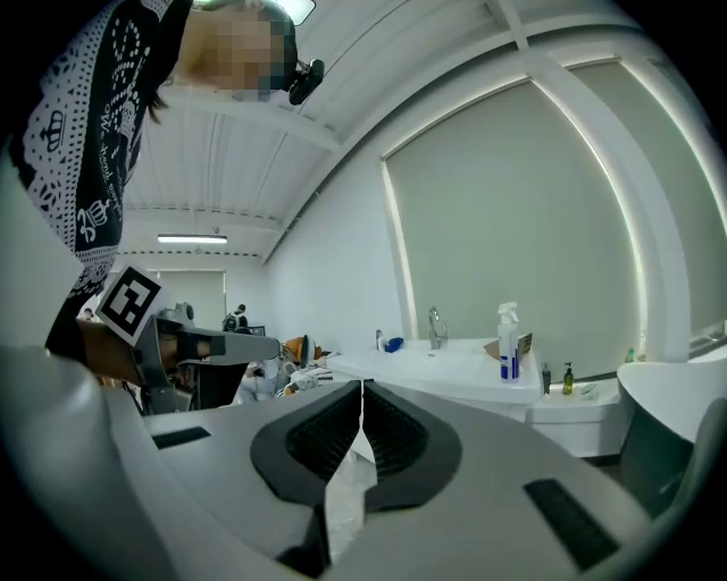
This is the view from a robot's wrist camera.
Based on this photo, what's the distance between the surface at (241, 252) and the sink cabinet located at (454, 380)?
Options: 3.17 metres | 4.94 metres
4.94 metres
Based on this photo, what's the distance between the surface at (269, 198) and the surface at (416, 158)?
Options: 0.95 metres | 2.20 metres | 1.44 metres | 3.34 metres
2.20 metres
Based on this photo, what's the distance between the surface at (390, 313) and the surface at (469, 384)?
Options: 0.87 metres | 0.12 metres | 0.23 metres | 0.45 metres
0.87 metres
